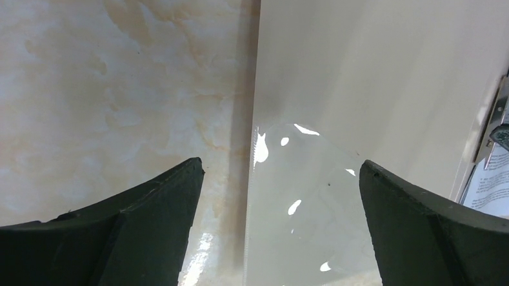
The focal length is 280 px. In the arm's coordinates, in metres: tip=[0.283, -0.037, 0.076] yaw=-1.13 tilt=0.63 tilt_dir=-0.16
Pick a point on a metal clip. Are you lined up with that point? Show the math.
Metal clip: at (496, 116)
Spot straight below the gripper: (244, 128)
Offset right in the picture ~ 0.294 m
Offset up in the picture ~ -0.024 m (as if seen from straight overhead; perspective puts the point's pixel above the landing spot)
Picture right, in the arm's axes = (cos(yaw), sin(yaw)) = (cos(-1.13), sin(-1.13)) = (0.427, -0.904)
Picture up, in the arm's axes = (-sin(yaw), cos(yaw)) = (0.904, 0.427)
Move = offset right * picture right + offset up * picture up = 0.294 * (0.427, -0.904) + (-0.024) * (0.904, 0.427) = (0.104, -0.276) m
Goal = tip + move = (0.283, -0.037) + (0.104, -0.276) = (0.387, -0.313) m
Length of the move = sqrt(0.104**2 + (-0.276)**2) = 0.295 m
Lined up (within 0.02 m)? 0.295 >= 0.02, so no
